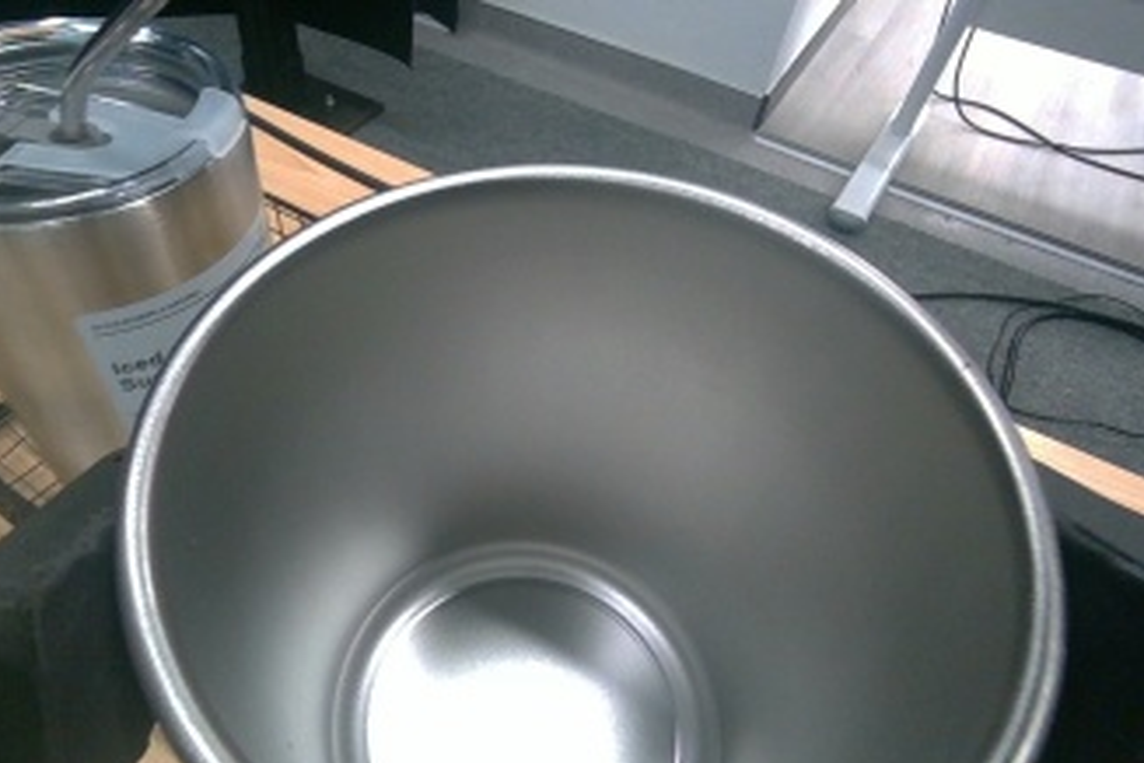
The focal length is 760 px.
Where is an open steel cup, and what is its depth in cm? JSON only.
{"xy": [589, 526], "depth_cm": 11.0}
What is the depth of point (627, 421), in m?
0.10
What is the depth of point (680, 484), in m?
0.10
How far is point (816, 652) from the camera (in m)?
0.09
